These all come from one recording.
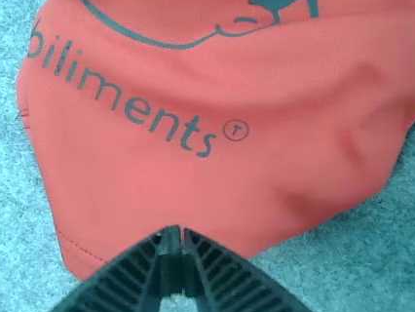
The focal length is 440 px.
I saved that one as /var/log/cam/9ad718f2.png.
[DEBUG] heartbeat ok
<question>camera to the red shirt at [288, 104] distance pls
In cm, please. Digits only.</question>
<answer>17.4</answer>
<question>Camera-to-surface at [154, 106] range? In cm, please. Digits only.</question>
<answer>18.6</answer>
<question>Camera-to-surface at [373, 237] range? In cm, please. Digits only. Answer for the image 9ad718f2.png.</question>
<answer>19.4</answer>
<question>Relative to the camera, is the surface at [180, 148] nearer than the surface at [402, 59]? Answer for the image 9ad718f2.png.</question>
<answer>Nope</answer>
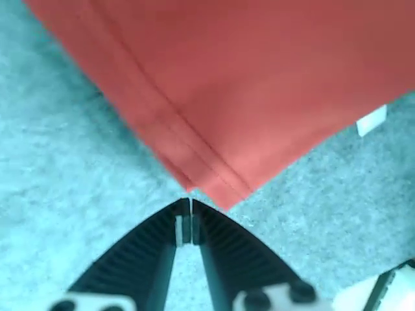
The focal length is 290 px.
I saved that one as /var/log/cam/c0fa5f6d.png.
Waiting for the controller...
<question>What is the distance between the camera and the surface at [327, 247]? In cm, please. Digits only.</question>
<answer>18.2</answer>
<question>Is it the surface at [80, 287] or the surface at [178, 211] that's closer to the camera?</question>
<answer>surface at [80, 287]</answer>
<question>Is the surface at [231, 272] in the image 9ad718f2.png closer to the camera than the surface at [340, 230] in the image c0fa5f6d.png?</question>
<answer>Yep</answer>
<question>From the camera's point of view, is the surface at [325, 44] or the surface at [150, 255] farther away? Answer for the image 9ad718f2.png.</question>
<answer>surface at [325, 44]</answer>
